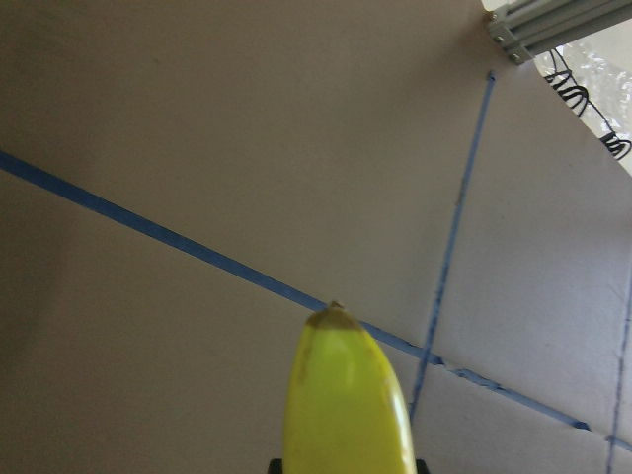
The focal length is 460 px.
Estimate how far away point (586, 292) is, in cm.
71.8
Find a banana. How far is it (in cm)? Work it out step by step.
Location: (348, 427)
Opposite edges: (289, 388), (399, 388)
Size in pixels = 399 − 289 = 110 px
Real size ≈ 3.3 cm
Distance from the camera = focal length × real size ÷ size in pixels = 460 × 3.3 ÷ 110 = 13.8 cm
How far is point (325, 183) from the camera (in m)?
0.41
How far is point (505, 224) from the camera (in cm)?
58.5
